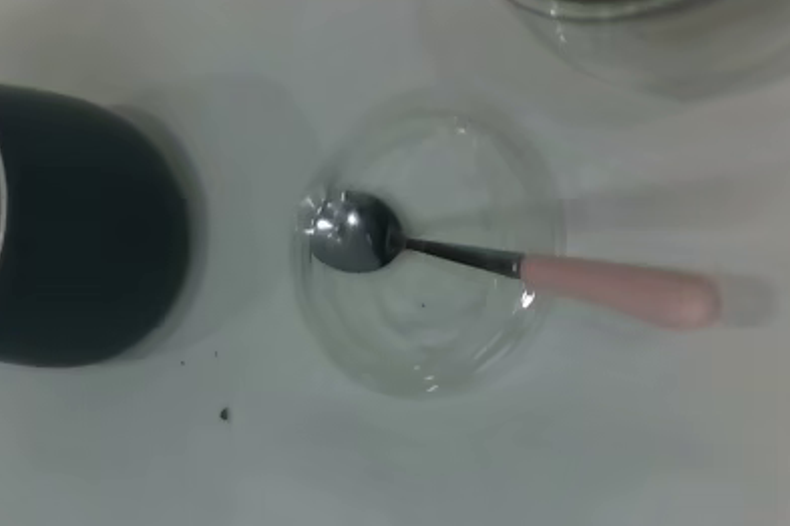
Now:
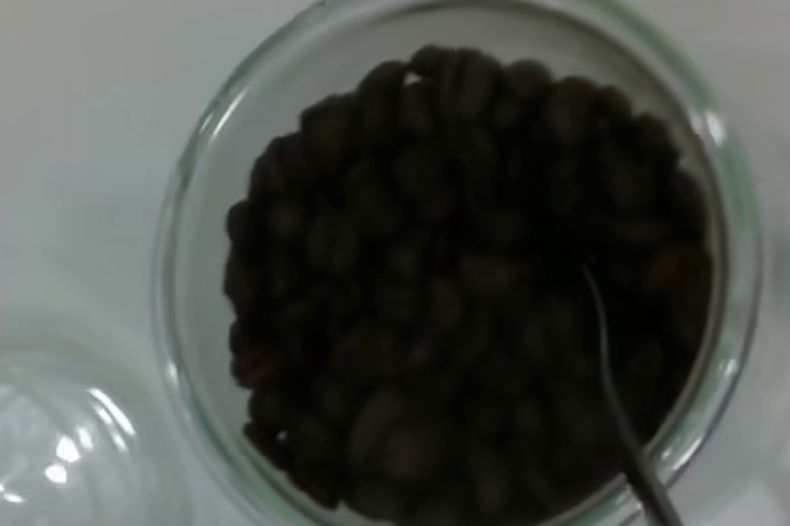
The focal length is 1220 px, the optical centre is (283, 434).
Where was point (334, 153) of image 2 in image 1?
out of view
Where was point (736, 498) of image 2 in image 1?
out of view
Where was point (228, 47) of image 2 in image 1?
out of view
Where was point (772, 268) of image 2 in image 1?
out of view
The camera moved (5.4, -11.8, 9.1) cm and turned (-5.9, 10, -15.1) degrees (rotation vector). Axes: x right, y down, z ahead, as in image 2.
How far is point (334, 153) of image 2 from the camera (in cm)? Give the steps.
Match in image 1: out of view, so can't triangulate
Estimated depth ≈ 20.0 cm
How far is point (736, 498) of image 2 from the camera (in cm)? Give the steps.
Match in image 1: out of view, so can't triangulate
Estimated depth ≈ 23.1 cm
